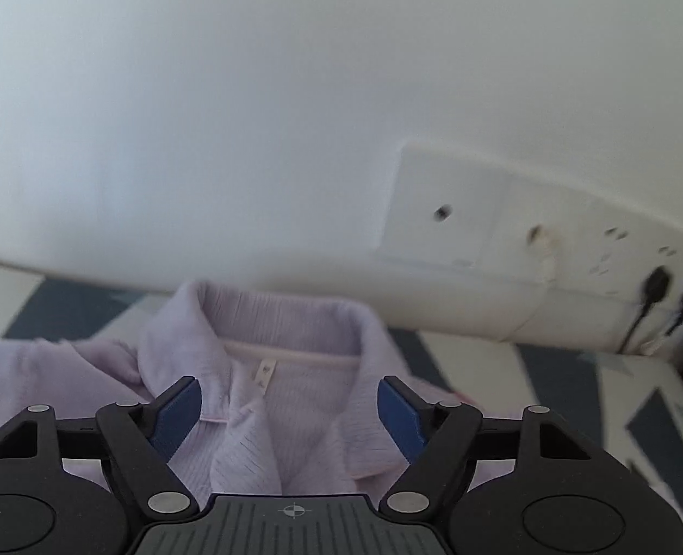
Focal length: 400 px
Between pixel 47,164 and pixel 58,362, which is further from where the shot was taken? Tell me briefly. The more distant is pixel 47,164.
Say the depth of pixel 376,248. Tell me briefly. About 12.6 inches.
How much more remote from the camera is pixel 304,272 than pixel 297,476? Tell me briefly. Approximately 5.0 inches.
